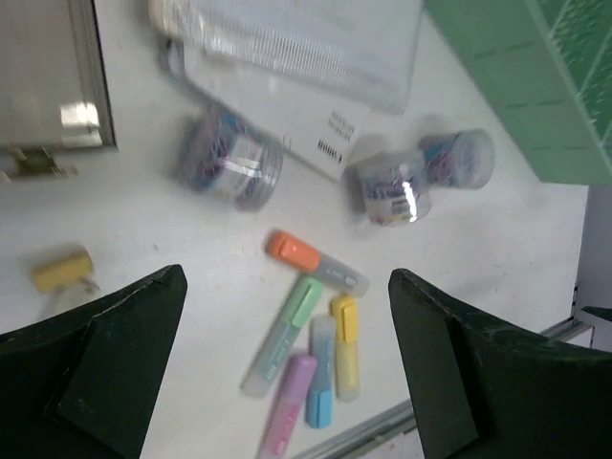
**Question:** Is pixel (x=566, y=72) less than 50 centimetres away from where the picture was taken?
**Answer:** Yes

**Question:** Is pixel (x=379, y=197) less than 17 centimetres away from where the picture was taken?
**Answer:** No

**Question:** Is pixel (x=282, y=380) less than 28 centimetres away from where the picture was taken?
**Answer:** No

